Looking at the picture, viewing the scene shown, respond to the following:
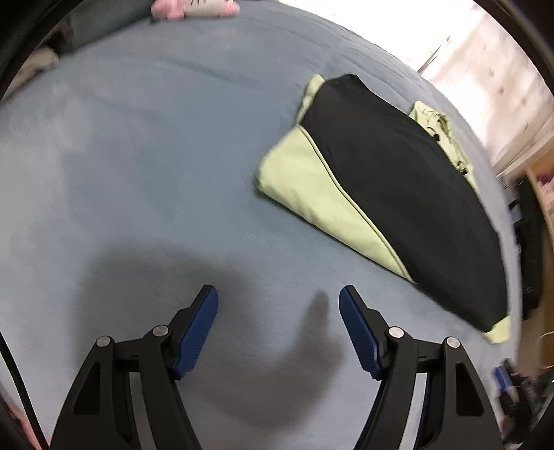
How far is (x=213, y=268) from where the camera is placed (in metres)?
0.13

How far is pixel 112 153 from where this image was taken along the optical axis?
0.13 m

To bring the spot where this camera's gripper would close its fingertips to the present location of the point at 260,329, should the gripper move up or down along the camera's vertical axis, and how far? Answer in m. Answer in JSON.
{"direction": "down", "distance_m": 0.027}

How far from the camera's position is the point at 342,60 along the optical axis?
1.160 ft

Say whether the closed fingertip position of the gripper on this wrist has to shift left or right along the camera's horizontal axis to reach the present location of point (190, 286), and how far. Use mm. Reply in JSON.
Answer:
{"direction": "left", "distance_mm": 51}

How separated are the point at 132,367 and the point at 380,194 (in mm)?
214

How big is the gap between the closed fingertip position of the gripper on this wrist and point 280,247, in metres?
0.03

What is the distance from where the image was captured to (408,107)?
0.36 metres

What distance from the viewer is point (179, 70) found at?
192mm

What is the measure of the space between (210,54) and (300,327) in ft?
1.19

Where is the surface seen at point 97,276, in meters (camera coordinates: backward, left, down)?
(-0.096, 0.113, 0.029)

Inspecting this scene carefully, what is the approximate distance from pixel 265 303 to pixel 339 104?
24.4 centimetres

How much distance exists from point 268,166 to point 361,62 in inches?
20.01

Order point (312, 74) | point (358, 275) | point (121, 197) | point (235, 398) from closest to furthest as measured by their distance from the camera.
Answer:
1. point (235, 398)
2. point (121, 197)
3. point (358, 275)
4. point (312, 74)

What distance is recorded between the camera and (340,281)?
0.493ft

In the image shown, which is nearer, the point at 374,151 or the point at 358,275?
the point at 358,275

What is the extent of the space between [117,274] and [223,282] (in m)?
0.07

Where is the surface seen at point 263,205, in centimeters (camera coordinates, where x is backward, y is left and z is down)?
(-15.4, 0.9, -1.9)

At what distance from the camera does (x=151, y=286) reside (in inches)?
4.26

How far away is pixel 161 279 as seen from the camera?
112mm

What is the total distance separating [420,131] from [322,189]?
0.29 m

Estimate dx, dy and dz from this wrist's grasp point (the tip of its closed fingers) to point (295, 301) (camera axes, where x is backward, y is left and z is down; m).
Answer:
(-0.006, -0.013, 0.013)

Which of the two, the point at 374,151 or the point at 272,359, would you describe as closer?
the point at 272,359

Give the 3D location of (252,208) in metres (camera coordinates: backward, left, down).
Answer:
(-0.151, 0.017, -0.016)

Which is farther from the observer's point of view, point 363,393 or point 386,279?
point 386,279

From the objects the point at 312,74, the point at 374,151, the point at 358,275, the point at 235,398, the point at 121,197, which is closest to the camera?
the point at 235,398

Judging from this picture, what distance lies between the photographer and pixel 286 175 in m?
0.16
